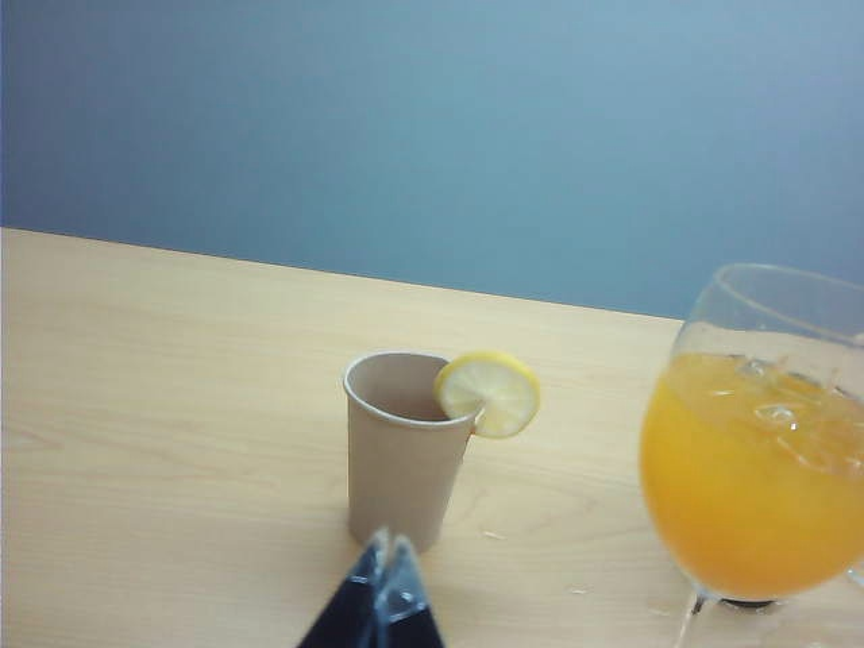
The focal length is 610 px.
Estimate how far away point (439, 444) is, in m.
0.296
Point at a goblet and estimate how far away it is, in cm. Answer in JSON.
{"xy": [756, 461], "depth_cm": 16.6}
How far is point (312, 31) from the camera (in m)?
0.637
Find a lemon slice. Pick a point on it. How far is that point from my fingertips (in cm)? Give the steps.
Where the fingertips would meet: pixel (383, 571), depth ≈ 9.5 cm
Lemon slice: pixel (489, 392), depth ≈ 30.7 cm
Forward = object depth - fingertip depth = 30.7 - 9.5 = 21.2 cm
Right of the fingertips ≈ 3.2 cm
Down from the fingertips ≈ -0.4 cm
Distance = √(forward² + right² + down²) = √(21.2² + 3.2² + (-0.4)²) = 21.4 cm
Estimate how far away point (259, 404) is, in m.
0.455
